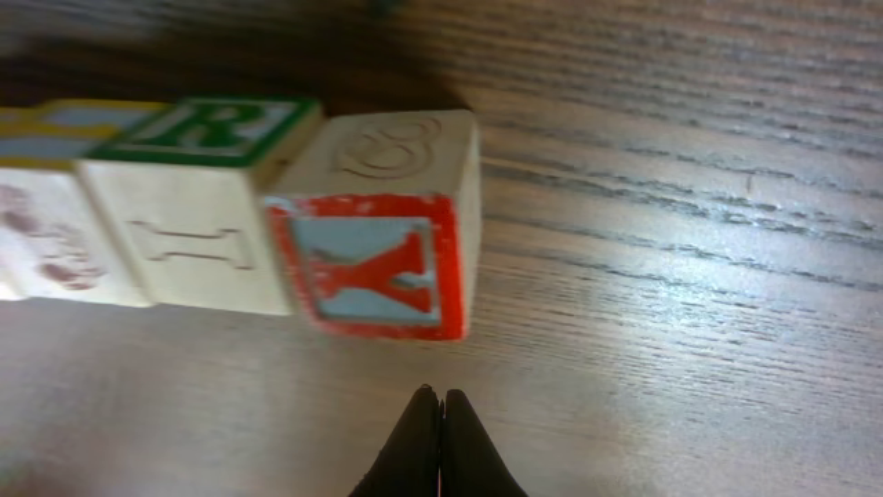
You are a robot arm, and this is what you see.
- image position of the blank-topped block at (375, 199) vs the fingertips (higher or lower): higher
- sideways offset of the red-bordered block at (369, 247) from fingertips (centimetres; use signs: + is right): -1
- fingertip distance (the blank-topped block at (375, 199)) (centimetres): 5
